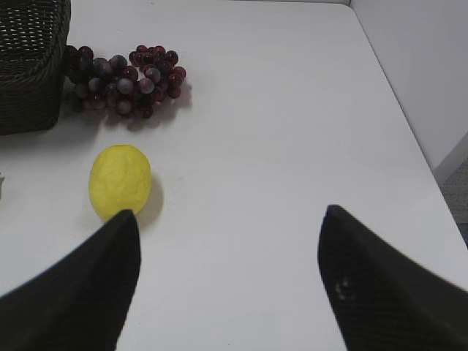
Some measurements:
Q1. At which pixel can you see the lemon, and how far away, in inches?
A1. (121, 182), 13.7 inches

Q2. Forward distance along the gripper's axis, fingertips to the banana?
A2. no banana visible

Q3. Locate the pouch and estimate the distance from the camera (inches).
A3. not found

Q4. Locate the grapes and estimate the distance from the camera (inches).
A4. (125, 81), 16.8 inches

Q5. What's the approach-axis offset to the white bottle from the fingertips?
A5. white bottle not found

